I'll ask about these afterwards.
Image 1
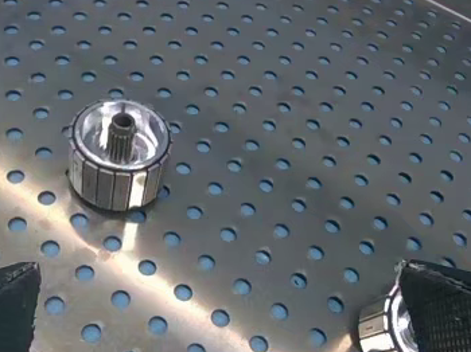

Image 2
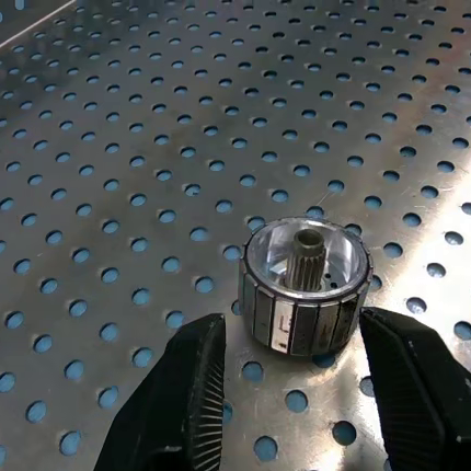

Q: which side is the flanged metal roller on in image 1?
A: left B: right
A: A
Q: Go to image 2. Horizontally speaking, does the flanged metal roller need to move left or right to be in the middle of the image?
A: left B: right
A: A
